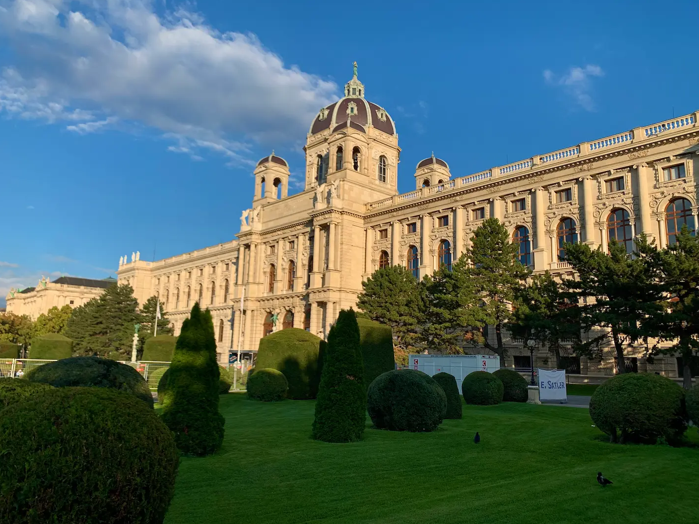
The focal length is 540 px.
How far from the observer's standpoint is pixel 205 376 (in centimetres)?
1276

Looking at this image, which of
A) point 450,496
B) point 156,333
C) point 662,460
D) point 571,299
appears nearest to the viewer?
point 450,496

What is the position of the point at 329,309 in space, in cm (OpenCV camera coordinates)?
(-194, 454, 5151)

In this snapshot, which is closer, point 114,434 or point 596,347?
point 114,434

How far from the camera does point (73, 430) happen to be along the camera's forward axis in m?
5.67

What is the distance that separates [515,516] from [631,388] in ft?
23.9

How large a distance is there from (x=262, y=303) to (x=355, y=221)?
1630cm

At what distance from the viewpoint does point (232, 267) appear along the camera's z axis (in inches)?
3050

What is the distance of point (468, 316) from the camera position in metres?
36.5

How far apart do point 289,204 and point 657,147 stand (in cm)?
3889

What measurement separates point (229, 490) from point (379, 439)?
6097mm

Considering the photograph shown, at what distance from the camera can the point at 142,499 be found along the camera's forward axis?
5818 mm

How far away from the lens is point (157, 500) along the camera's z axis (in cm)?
599

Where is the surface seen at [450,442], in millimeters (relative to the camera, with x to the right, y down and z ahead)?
(2733, 4856, 14445)

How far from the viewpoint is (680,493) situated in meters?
10.2

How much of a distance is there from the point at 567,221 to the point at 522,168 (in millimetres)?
5983

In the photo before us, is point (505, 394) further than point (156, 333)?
No

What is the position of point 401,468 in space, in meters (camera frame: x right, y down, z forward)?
(1.11, 4.43, 11.49)

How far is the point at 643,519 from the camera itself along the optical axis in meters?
8.76

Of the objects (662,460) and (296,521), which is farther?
(662,460)

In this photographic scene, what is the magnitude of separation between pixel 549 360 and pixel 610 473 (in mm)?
28155

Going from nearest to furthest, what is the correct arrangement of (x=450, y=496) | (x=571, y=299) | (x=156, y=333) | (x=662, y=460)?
(x=450, y=496) < (x=662, y=460) < (x=571, y=299) < (x=156, y=333)

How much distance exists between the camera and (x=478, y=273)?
37.5m
